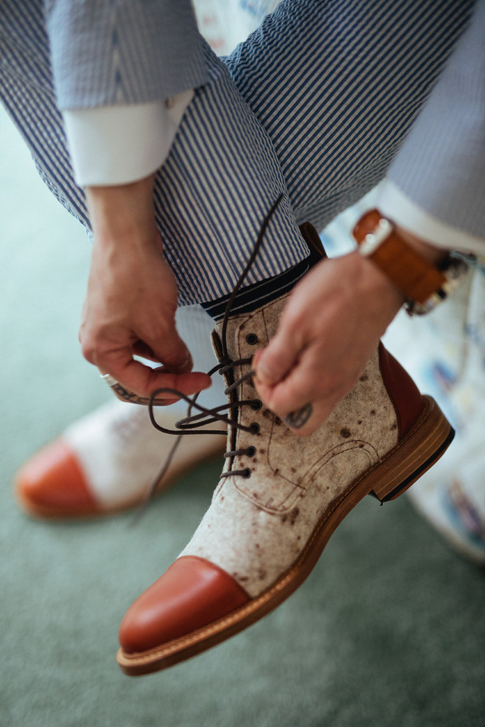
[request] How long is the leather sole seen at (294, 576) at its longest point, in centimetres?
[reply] Somewhere around 30.3 cm.
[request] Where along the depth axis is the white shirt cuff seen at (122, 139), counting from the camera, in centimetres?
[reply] Its depth is about 35.8 cm.
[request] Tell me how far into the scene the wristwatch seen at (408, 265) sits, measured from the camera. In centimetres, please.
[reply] 35.5 cm or so.
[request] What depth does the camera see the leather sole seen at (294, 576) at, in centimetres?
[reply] It's roughly 41.2 cm from the lens.
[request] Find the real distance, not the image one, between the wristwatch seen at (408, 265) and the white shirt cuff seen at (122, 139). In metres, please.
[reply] About 0.189 m, straight-line.
